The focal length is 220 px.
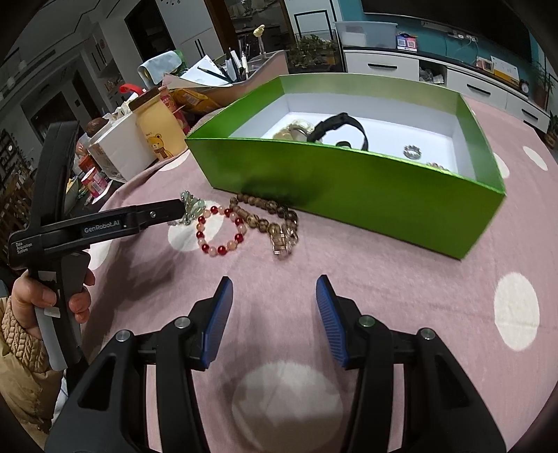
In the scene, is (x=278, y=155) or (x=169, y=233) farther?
(x=169, y=233)

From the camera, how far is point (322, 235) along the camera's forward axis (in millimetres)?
173

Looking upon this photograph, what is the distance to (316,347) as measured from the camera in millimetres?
120

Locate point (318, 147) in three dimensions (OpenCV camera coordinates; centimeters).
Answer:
(2.7, -4.9, 12.6)

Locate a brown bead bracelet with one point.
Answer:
[264,215]

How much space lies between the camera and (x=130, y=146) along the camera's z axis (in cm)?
32.8

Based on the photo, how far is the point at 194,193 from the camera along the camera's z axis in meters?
0.258

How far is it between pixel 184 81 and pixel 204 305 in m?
0.419

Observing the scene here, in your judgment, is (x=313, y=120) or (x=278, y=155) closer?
(x=278, y=155)

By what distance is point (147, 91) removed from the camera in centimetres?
26.1

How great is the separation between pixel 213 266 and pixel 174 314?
0.056 meters

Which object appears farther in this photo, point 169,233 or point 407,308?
point 169,233

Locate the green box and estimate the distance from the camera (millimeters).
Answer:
[348, 182], 135 millimeters

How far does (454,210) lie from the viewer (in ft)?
0.321

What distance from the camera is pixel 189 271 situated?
0.184m

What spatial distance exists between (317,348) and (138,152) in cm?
44.1

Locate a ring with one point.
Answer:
(412, 153)

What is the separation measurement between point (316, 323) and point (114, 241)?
29.3 centimetres

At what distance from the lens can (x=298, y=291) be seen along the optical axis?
0.149 m

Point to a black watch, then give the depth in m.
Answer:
(341, 122), 0.158 m

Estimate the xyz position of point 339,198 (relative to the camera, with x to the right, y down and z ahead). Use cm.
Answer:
(4.7, -2.0, 15.4)
